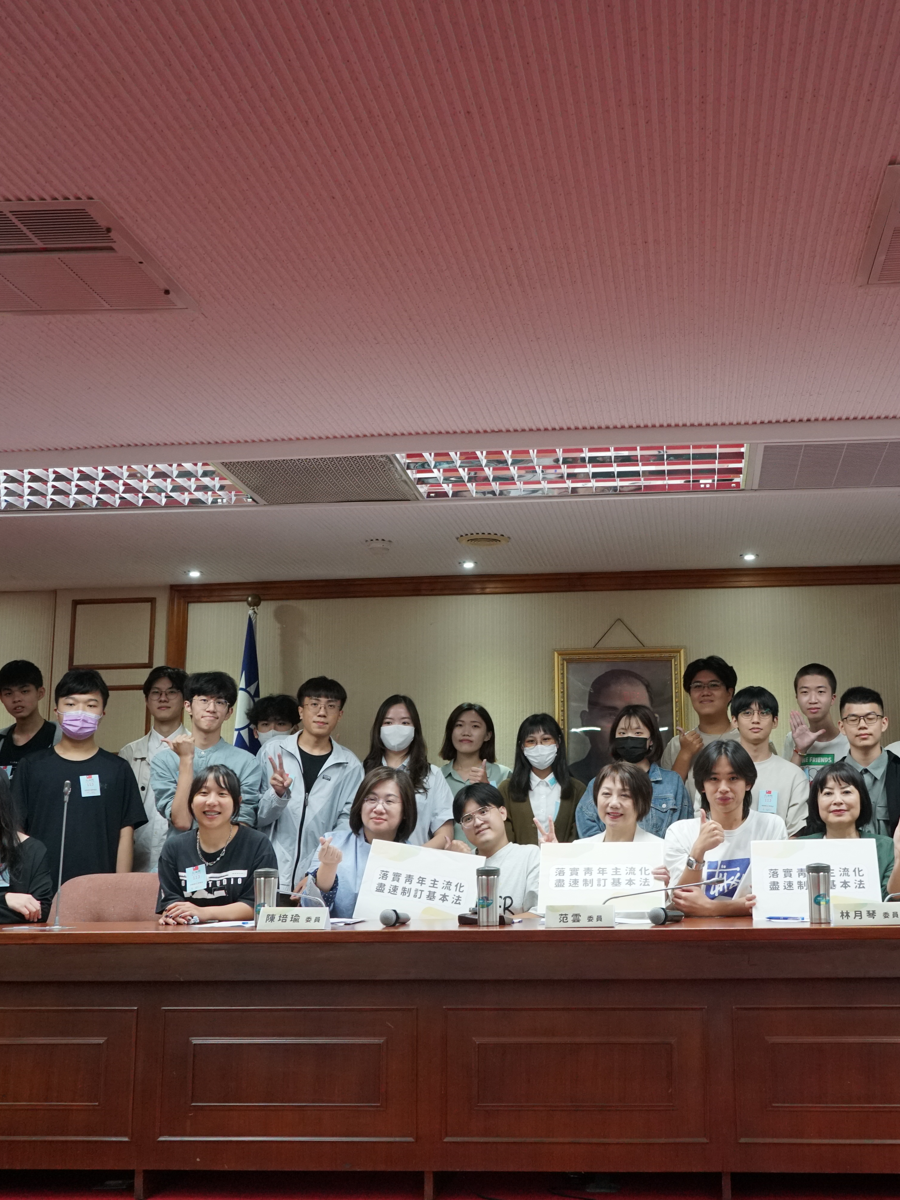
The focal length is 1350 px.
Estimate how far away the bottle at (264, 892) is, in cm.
444.9
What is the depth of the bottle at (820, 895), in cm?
424.1
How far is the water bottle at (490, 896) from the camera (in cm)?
428.1
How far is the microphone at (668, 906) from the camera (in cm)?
427.8
